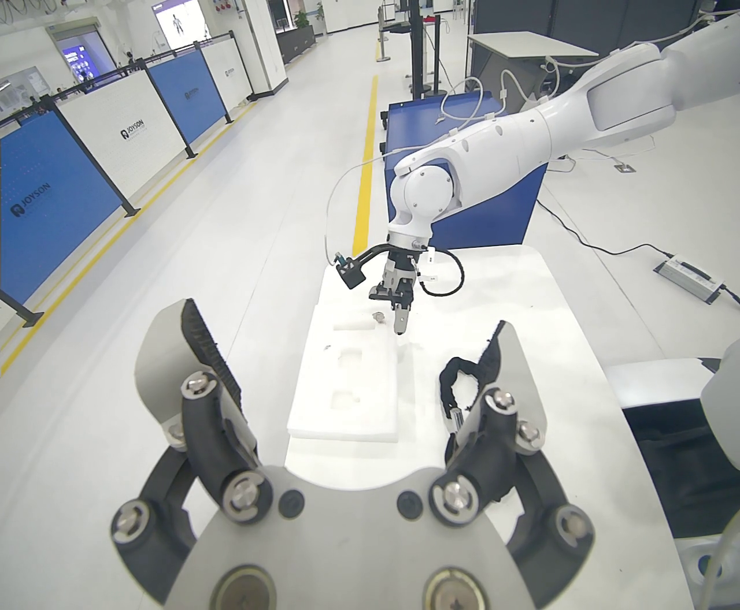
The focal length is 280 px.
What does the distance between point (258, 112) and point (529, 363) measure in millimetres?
5693

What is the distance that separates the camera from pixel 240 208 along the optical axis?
2475 mm

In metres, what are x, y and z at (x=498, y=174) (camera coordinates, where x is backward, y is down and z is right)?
(-0.397, -0.200, 0.211)

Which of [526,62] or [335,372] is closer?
[335,372]

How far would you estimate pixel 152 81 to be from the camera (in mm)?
3023

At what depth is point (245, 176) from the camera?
2.93 metres

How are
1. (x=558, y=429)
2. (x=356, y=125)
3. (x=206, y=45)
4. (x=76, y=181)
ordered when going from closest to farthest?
(x=558, y=429)
(x=76, y=181)
(x=356, y=125)
(x=206, y=45)

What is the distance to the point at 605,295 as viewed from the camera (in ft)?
4.24

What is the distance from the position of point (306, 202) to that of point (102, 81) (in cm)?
250.5

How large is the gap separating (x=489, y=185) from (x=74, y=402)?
211.5 cm

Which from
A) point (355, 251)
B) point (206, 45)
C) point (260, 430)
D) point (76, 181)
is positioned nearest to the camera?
point (260, 430)

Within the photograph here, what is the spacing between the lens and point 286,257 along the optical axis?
1888 millimetres

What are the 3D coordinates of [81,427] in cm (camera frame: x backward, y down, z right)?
(-130.2, 59.3, -138.4)

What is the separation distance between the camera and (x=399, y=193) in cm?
44.1

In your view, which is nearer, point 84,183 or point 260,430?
point 260,430

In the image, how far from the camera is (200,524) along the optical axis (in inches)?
37.11

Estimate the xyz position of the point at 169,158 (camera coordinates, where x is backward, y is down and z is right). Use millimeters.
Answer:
(-3364, -1917, -2340)

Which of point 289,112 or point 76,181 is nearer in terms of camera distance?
point 76,181

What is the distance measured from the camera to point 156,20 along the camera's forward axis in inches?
165.35

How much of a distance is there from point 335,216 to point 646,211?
6.747 ft

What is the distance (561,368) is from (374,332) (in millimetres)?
375

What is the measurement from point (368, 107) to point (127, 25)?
4401 mm

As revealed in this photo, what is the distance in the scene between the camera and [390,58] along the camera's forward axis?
5.45 metres
